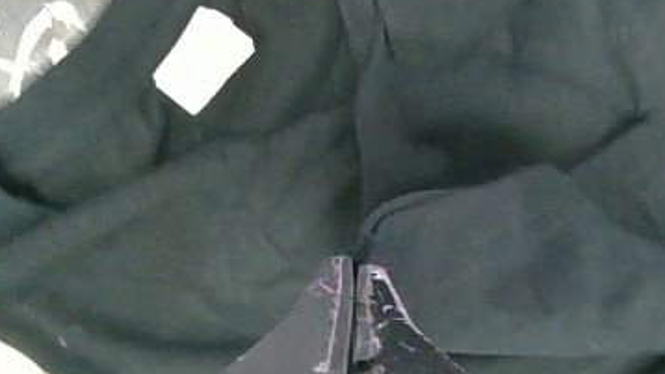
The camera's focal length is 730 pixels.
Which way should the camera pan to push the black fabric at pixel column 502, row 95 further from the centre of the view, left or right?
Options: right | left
left
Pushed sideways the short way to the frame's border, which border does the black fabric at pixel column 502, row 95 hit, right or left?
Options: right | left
right
